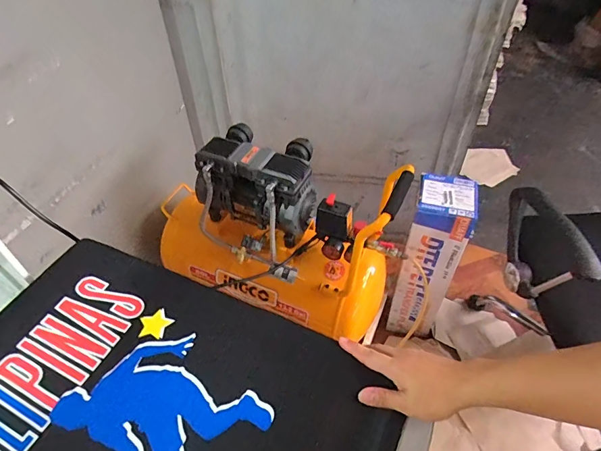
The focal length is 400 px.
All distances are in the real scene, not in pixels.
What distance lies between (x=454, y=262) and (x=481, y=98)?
510mm

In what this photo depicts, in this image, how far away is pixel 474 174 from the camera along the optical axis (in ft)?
7.85

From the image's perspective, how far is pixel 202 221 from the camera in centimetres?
110.1

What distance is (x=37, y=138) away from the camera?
87.9 cm

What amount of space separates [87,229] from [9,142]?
294 millimetres

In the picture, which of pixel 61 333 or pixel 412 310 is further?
pixel 412 310

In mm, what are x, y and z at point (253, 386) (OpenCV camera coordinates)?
(-58, 199, 494)

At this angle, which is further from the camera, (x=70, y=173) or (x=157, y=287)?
(x=70, y=173)

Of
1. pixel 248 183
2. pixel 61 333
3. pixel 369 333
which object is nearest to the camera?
pixel 61 333

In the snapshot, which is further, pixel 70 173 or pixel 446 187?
pixel 446 187

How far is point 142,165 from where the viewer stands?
135.9 centimetres

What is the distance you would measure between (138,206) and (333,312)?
78.2 cm

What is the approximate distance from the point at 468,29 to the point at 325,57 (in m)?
0.39

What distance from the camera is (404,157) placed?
1422mm

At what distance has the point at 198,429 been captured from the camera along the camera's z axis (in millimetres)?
463

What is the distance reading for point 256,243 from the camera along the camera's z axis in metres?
1.06

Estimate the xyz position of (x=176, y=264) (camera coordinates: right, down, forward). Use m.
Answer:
(-0.391, 0.125, 1.265)

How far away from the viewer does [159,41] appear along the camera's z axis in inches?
45.63

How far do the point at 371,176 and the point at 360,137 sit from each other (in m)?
0.17

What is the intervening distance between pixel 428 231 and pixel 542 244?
0.30 meters

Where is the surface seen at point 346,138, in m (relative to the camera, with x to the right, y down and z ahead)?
(0.157, -0.298, 1.379)

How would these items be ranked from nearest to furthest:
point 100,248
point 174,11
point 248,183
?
point 100,248 → point 248,183 → point 174,11

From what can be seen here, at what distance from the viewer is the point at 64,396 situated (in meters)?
0.49
